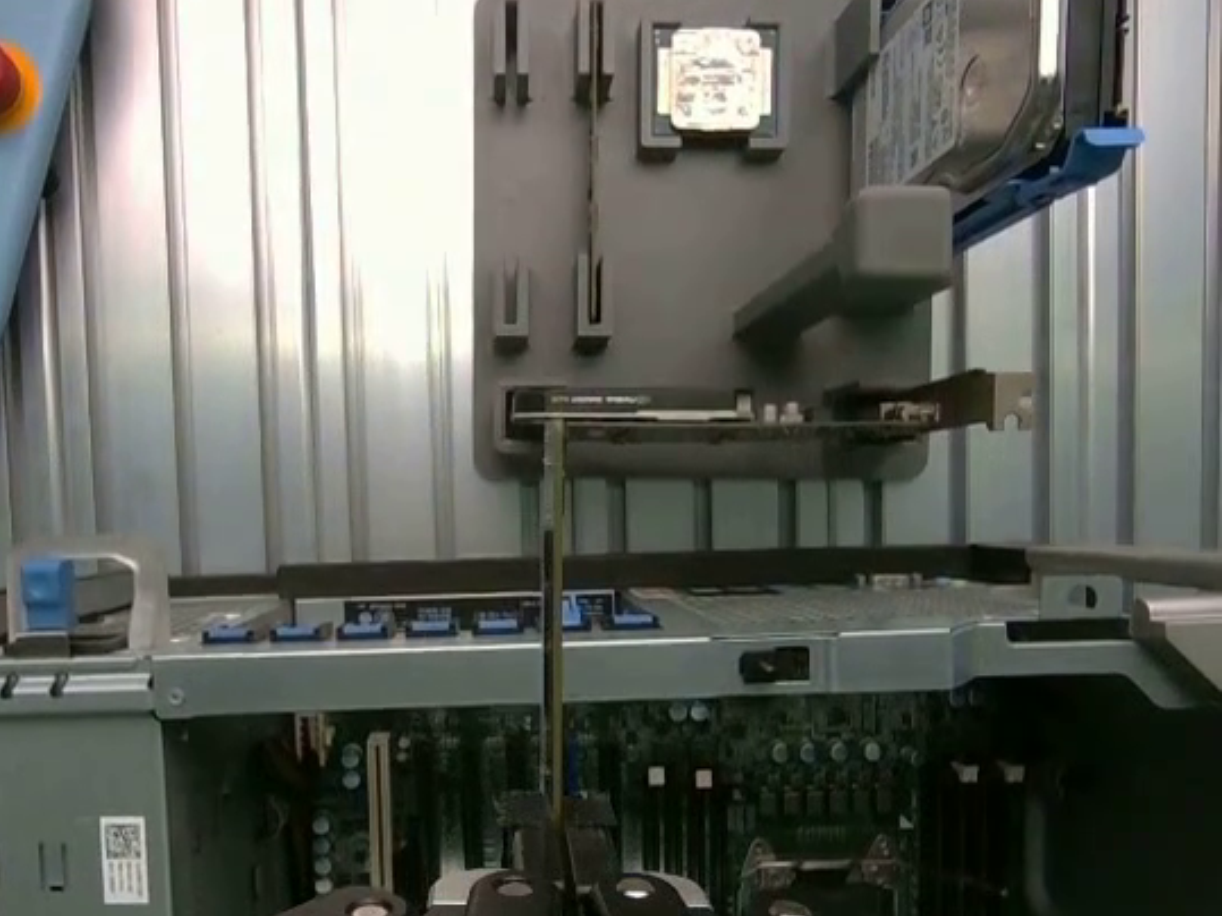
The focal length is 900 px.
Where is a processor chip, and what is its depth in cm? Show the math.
Pixel: (719, 75)
Endpoints: (669, 80), (765, 80)
Span in pixels = 765 - 669 = 96 px
Actual span ≈ 4.2 cm
Depth = focal length * actual span / span in pixels = 900 * 4.2 / 96 = 39.4 cm
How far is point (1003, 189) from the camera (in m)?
0.280
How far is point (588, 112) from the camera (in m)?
0.397
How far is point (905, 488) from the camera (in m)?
0.414
